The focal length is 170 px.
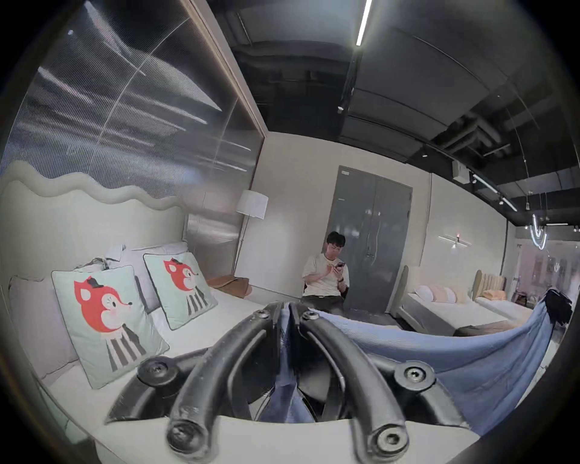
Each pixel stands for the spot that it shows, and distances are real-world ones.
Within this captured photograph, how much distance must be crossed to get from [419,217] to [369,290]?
1.597m

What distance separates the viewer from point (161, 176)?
97.9 cm

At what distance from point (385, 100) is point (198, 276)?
2479 millimetres

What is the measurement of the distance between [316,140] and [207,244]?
243.0cm

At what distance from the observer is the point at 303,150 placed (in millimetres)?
2745

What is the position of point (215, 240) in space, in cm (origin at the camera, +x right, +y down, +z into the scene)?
(-93.6, 11.3, 201.1)

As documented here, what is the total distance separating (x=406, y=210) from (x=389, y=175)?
677 millimetres

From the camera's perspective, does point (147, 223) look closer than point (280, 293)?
Yes

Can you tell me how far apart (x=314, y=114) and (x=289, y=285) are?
3.122 m

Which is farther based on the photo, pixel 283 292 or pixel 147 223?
pixel 283 292

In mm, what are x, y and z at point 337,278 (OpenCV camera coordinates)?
(475, 466, 1643)

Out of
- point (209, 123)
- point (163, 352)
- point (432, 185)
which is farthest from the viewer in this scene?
point (432, 185)

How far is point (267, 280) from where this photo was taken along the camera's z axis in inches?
109.19

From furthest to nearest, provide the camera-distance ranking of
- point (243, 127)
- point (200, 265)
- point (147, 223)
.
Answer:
point (243, 127) → point (200, 265) → point (147, 223)

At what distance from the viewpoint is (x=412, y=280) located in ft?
7.652

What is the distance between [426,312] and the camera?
169.0 cm

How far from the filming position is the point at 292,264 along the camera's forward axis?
274.1 cm

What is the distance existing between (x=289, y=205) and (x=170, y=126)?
81.77 inches

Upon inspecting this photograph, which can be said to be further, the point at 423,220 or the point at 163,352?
the point at 423,220

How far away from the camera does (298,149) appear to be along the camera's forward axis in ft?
9.036

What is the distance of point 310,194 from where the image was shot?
272.9cm

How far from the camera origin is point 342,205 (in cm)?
269.0

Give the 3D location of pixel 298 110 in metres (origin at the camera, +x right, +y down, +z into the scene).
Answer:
(0.155, -2.325, 2.752)
